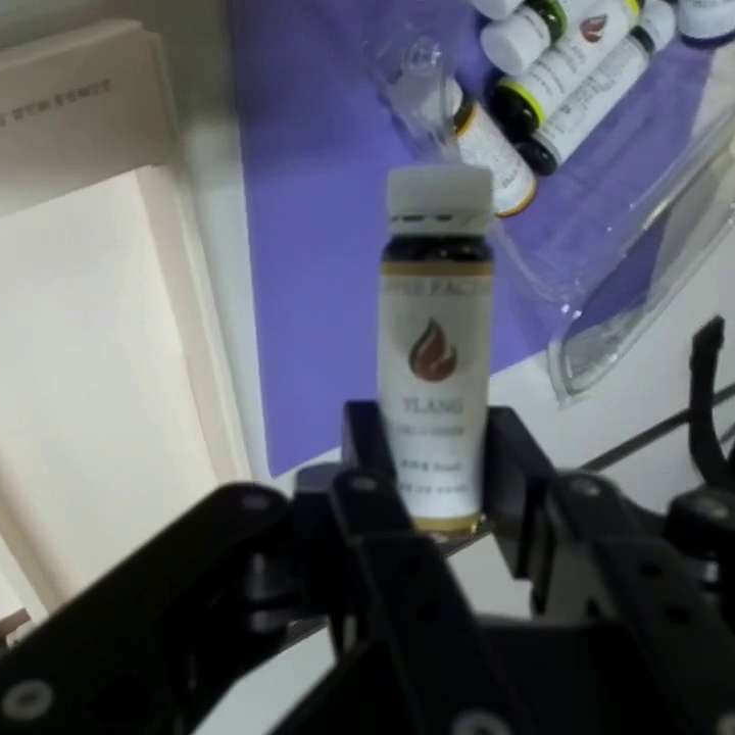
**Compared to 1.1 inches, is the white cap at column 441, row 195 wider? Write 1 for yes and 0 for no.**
0

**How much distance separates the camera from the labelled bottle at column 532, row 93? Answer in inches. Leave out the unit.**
11

